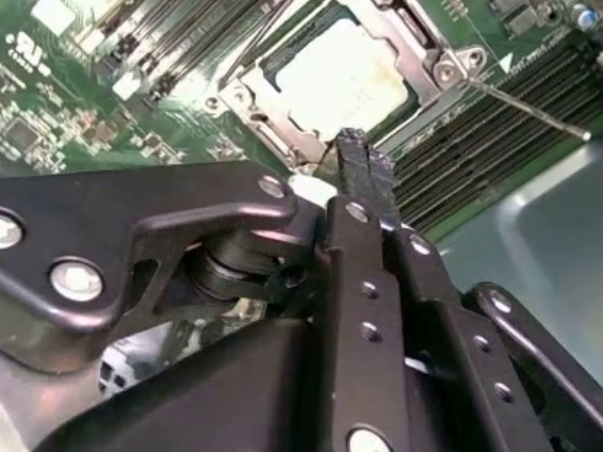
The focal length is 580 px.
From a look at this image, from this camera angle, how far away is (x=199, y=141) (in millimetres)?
251

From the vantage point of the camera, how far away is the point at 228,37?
225 millimetres

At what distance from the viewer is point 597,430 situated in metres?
0.095

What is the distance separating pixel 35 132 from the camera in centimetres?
25.0

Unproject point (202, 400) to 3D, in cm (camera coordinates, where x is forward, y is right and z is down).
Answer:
(6.8, -1.2, 2.0)

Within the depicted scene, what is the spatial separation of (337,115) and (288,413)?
6.99 inches

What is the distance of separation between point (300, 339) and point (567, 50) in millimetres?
194

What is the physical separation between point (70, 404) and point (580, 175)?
0.235 m

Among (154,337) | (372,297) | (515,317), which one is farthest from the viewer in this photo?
(154,337)

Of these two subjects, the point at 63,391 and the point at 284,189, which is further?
the point at 284,189

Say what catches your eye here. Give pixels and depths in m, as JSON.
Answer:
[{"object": "cpu", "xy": [332, 79], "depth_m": 0.227}]

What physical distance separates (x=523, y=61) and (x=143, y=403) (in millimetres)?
215

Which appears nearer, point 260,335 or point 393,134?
point 260,335

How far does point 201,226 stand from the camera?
0.096 metres

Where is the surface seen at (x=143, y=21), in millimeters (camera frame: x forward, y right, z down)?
(220, -61, -79)

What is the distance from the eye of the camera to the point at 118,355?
13.32 inches

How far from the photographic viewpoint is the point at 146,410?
63 mm

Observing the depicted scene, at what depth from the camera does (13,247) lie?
69 mm
